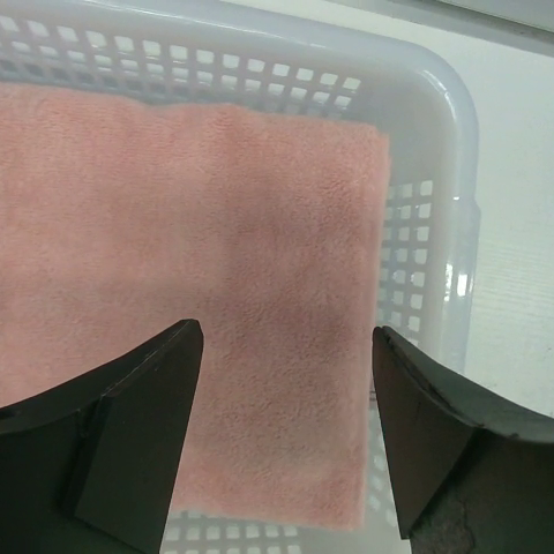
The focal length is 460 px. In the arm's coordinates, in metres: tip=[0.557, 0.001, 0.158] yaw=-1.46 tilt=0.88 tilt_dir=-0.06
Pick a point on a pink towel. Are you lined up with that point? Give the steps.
Pink towel: at (98, 219)
Where the gripper would land if lowered straight down: (266, 318)
Gap right in the image ~ -0.073 m
Gap up in the image ~ 0.042 m
Image right, in the arm's axes = (cos(yaw), sin(yaw)) = (cos(-1.46), sin(-1.46)) = (0.111, -0.994)
Image up, in the arm's axes = (-sin(yaw), cos(yaw)) = (0.994, 0.111)
Move = gap right * image right + gap up * image up = -0.073 * (0.111, -0.994) + 0.042 * (0.994, 0.111) = (0.034, 0.077) m
Goal = tip + move = (0.557, 0.001) + (0.034, 0.077) = (0.591, 0.078) m
Distance to move = sqrt(0.034**2 + 0.077**2) = 0.084 m
Lined up (within 0.02 m)? 0.084 >= 0.02, so no
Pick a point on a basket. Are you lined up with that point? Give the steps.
Basket: at (149, 51)
Where the gripper would land if lowered straight down: (266, 318)
Gap right in the image ~ -0.049 m
Gap up in the image ~ 0.108 m
Image right, in the arm's axes = (cos(yaw), sin(yaw)) = (cos(-1.46), sin(-1.46)) = (0.111, -0.994)
Image up, in the arm's axes = (-sin(yaw), cos(yaw)) = (0.994, 0.111)
Move = gap right * image right + gap up * image up = -0.049 * (0.111, -0.994) + 0.108 * (0.994, 0.111) = (0.102, 0.061) m
Goal = tip + move = (0.557, 0.001) + (0.102, 0.061) = (0.659, 0.062) m
Distance to move = sqrt(0.102**2 + 0.061**2) = 0.119 m
Lined up (within 0.02 m)? 0.119 >= 0.02, so no
